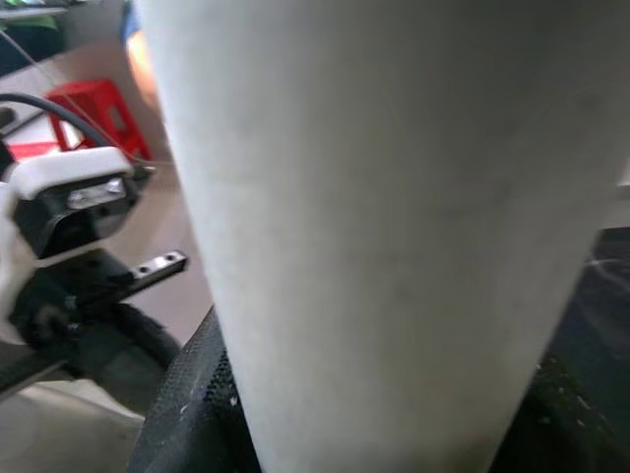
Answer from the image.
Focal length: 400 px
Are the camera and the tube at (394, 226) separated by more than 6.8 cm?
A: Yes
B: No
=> B
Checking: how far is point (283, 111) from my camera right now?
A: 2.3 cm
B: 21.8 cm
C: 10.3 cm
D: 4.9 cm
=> D
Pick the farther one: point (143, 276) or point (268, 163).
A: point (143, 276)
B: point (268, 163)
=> A
